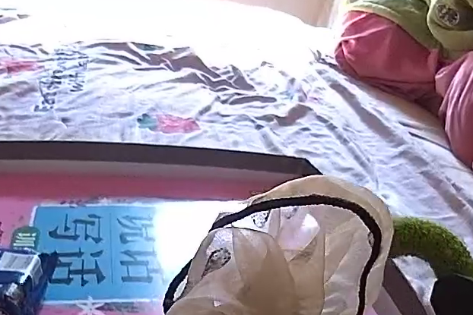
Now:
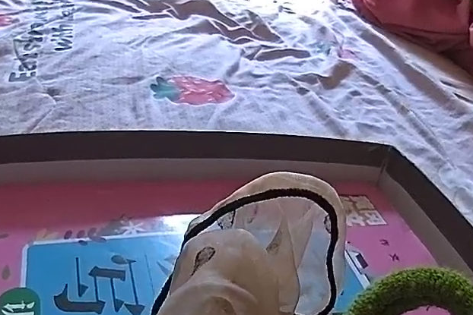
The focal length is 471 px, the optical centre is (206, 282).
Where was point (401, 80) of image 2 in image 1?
[354, 120]
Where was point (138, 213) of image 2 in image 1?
[111, 193]
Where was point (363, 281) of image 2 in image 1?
hidden
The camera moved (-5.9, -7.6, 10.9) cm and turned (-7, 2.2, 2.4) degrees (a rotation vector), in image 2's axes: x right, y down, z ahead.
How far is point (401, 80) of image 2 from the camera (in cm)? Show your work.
In image 1: (354, 120)
Lens distortion: too large to triangulate
Depth ≈ 51.9 cm
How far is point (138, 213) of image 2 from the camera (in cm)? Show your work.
In image 1: (111, 193)
Lens distortion: small
With the camera's turn undone = (111, 193) rotated by (7, -2.2, -2.4) degrees = (84, 135)
Disparity in y = 135 - 213 = -78 px
Pixels from centre = 135 - 282 = -147 px
Depth = (focal length * move down - pixels from centre * move ahead) / disparity = (471 * (-7.6) - (-147) * 10.9) / (-78) = (-3579.6 - (-1602.3)) / (-78) = -1977.3 / (-78) = 25.3 cm
